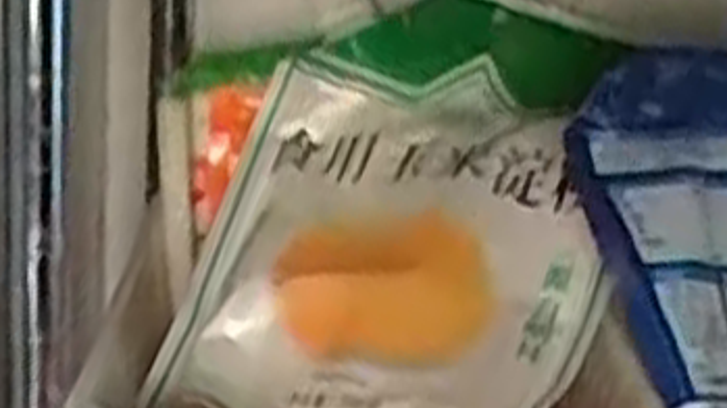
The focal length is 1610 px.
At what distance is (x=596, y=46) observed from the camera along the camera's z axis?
0.70 meters

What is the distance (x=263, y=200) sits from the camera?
0.64 m

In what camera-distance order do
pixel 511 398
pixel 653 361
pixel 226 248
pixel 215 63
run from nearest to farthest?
pixel 653 361
pixel 511 398
pixel 226 248
pixel 215 63

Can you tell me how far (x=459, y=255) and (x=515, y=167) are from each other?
5.2 cm

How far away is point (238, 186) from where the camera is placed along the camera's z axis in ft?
2.19

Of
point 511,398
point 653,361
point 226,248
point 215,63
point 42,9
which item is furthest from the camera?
point 215,63

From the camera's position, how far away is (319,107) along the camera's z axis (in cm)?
68.1

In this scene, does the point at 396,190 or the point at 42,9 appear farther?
the point at 396,190

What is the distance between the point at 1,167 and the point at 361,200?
7.95 inches

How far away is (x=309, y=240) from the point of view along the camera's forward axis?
616mm

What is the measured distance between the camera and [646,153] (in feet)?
1.84

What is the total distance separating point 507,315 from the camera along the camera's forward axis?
1.947ft

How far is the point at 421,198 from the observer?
2.068 feet

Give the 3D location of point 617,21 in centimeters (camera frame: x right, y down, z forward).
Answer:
(10.3, -7.4, 65.6)

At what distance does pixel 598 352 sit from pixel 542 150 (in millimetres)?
98

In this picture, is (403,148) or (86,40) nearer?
(403,148)

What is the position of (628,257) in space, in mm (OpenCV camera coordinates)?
(84, 17, 512)

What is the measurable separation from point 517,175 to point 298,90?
0.346 feet

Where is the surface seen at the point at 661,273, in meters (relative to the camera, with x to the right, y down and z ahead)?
(0.096, 0.023, 0.520)

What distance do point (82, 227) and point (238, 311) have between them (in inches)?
8.33

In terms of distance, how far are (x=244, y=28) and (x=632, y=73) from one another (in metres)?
0.23

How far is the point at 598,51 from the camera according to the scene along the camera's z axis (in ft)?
2.27

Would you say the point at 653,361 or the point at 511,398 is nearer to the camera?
the point at 653,361
